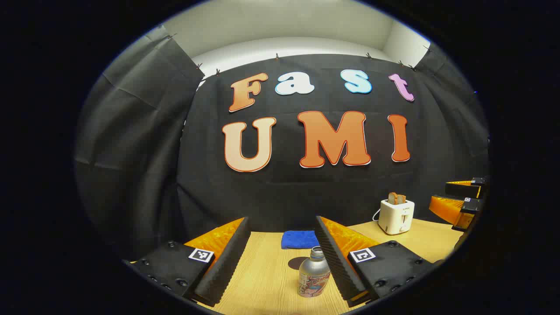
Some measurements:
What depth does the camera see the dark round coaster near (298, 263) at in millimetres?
318 mm
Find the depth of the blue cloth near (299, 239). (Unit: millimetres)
490 mm
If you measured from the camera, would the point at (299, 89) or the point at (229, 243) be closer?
the point at (229, 243)
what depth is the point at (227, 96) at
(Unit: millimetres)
844 mm
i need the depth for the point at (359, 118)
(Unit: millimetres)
610 mm
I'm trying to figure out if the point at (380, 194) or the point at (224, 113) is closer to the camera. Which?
the point at (380, 194)
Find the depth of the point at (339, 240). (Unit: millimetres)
88 mm
